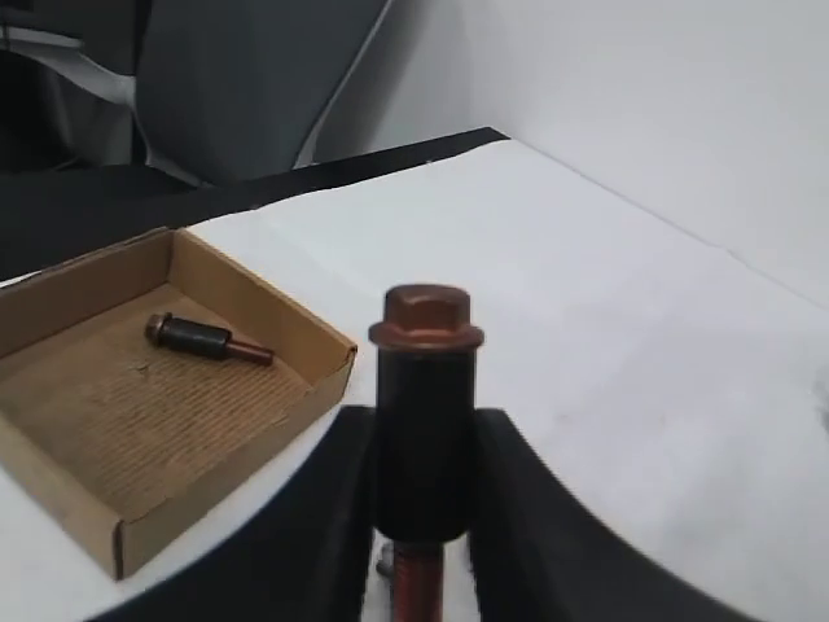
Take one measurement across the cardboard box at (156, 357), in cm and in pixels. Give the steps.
Actual size ≈ 15.6 cm
Edge pixels: (14, 479), (253, 274)
Apparent size = √((253 - 14)² + (479 - 274)²) = 315 px
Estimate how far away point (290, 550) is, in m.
0.071
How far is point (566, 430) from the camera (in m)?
0.389
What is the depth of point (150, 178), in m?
1.051
